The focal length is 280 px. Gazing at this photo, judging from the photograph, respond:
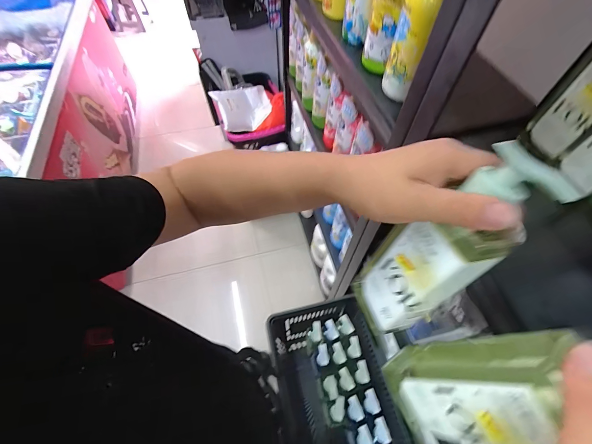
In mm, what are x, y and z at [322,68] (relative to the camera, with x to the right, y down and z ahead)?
(81, -465, 849)

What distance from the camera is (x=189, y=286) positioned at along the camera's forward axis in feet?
5.48

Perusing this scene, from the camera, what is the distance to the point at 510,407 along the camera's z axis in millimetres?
191

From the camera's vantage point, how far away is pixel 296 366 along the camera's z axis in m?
1.01

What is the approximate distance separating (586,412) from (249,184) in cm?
30.1

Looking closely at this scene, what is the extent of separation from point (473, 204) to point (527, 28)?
368mm

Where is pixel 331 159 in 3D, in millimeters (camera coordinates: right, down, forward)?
(33, -59, 264)

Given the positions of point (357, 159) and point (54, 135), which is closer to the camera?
point (357, 159)

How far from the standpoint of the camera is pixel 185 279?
5.462ft

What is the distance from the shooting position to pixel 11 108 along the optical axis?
1472 mm

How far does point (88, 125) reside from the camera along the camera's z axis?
5.281 ft

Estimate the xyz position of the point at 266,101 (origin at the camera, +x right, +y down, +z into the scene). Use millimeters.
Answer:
(-177, -726, 1693)

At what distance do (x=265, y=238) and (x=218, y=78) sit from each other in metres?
1.09

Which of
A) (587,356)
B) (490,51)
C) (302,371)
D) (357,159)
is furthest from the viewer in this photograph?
(302,371)

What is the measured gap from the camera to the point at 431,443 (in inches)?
27.70

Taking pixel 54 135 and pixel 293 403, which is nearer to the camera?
pixel 293 403

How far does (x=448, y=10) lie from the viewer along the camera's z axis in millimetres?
324

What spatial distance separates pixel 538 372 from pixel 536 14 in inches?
17.26

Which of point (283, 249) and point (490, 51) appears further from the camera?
point (283, 249)

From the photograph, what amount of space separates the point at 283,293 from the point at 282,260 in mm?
205

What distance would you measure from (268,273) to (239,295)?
224 mm

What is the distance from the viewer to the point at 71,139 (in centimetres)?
147.5

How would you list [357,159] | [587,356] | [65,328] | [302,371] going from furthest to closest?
[302,371]
[65,328]
[357,159]
[587,356]
